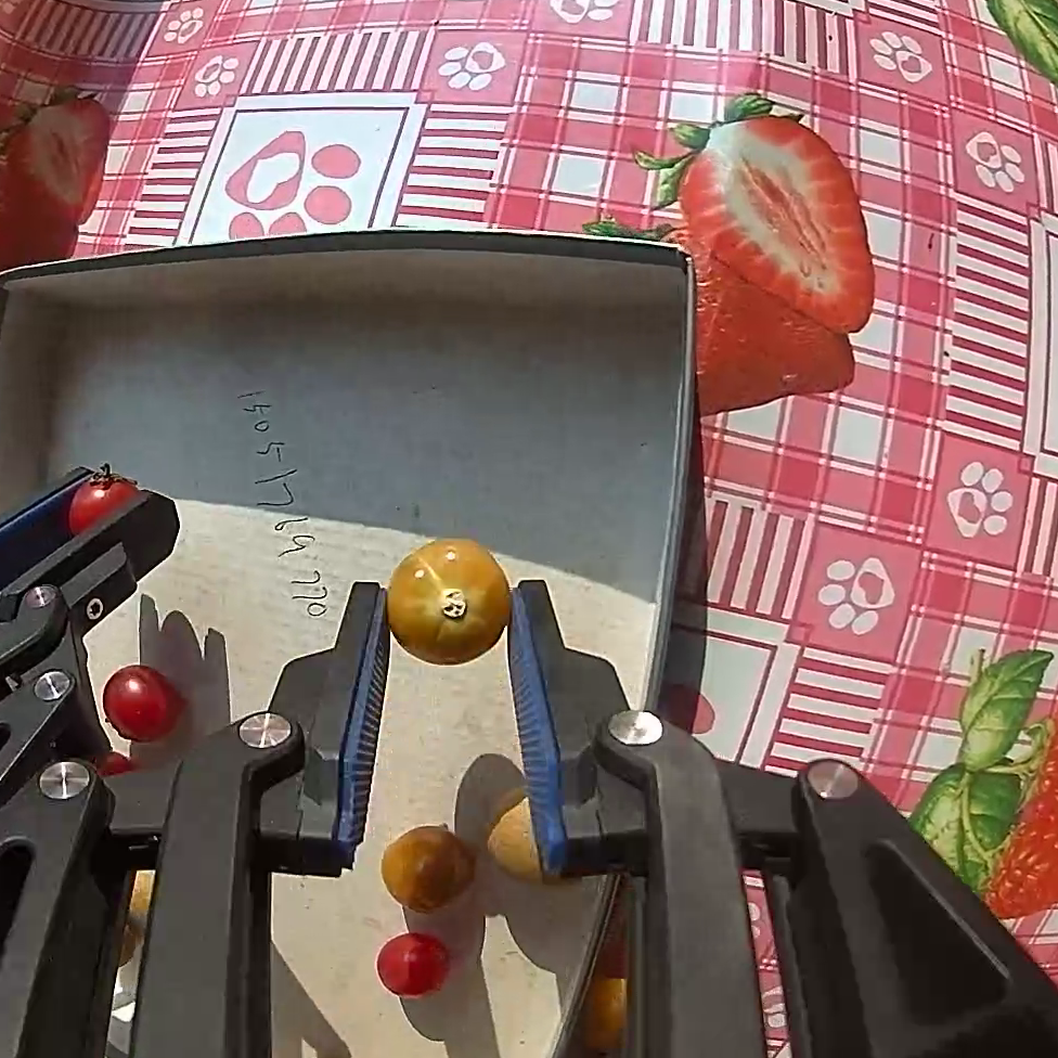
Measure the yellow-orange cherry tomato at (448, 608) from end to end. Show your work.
Physical size ≈ 2.2 cm
Opposite edges: (448, 539), (448, 663)
Size in pixels = 663 − 539 = 124 px
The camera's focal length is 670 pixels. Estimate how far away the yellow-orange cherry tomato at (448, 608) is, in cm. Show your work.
Depth = focal length × physical size ÷ size in pixels = 670 × 2.2 ÷ 124 = 11.9 cm
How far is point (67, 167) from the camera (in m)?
0.213
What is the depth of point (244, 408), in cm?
17.3
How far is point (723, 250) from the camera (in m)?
0.144
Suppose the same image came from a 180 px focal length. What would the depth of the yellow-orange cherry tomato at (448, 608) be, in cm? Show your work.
Depth = focal length × physical size ÷ size in pixels = 180 × 2.2 ÷ 124 = 3.2 cm
